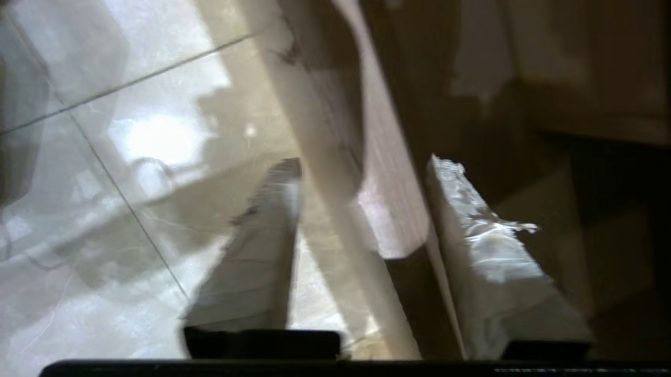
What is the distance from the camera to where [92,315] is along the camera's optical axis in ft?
1.751

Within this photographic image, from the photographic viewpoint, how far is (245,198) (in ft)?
1.739

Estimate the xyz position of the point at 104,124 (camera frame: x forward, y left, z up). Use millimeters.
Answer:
(467, 326, 95)

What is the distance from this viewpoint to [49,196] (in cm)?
47.8

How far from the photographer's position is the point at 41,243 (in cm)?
49.3

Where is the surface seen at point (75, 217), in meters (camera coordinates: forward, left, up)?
(0.491, 0.386, -0.037)

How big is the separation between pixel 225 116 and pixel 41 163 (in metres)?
0.261

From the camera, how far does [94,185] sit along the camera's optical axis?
0.485 m

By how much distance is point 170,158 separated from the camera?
19.46 inches

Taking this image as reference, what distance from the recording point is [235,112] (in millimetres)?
496

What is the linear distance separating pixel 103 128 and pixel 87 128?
20mm

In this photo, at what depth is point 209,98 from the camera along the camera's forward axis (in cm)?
48.4

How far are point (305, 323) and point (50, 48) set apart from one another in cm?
55.7

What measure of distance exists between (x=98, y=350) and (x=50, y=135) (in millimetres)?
352

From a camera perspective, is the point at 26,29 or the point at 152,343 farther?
the point at 152,343

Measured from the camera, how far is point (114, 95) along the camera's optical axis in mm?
460

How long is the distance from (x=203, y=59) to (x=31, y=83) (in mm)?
223

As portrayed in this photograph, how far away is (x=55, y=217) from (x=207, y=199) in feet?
0.708

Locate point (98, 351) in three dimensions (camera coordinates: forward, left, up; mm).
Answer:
(552, 396, -265)
